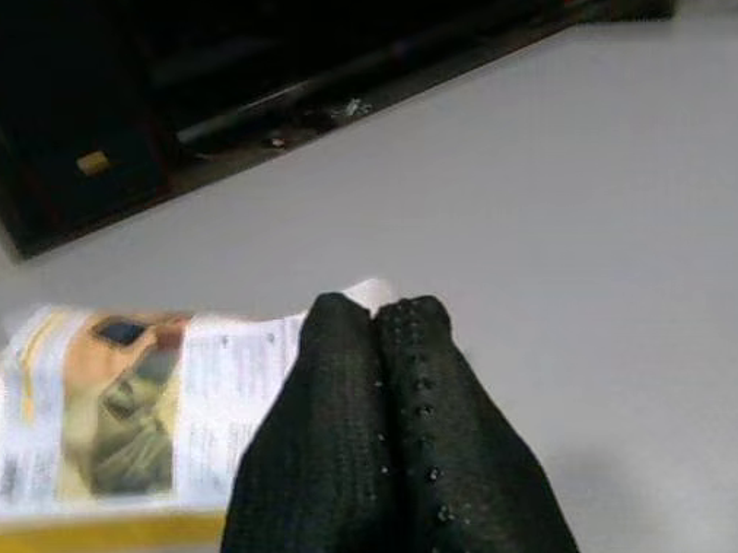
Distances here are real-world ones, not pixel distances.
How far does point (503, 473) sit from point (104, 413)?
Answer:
19.3 cm
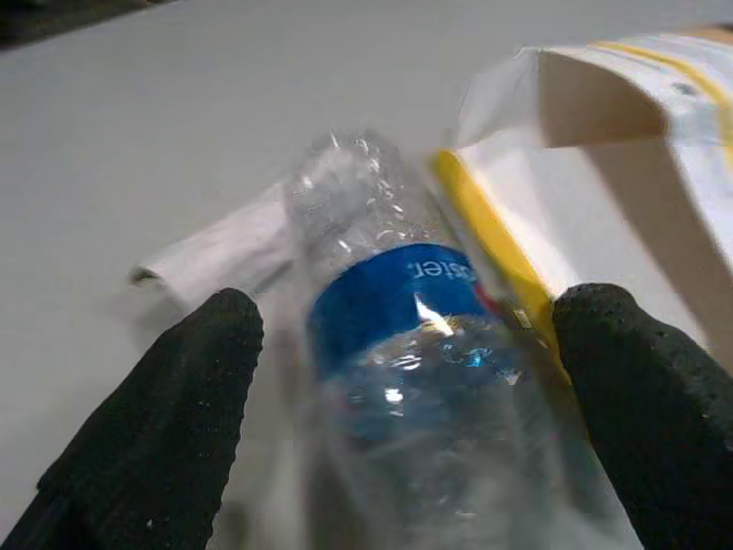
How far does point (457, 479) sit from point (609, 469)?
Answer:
2.9 cm
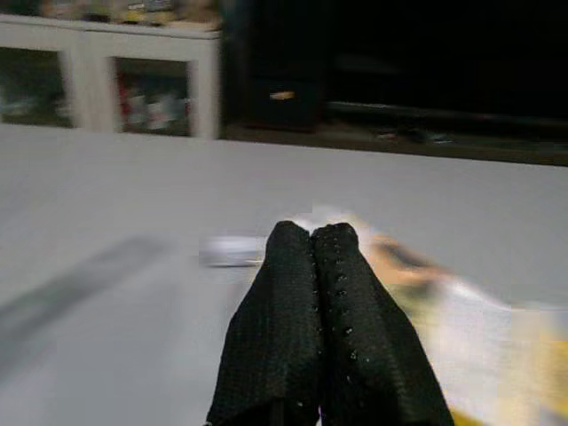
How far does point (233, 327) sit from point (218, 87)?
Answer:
107.7 cm
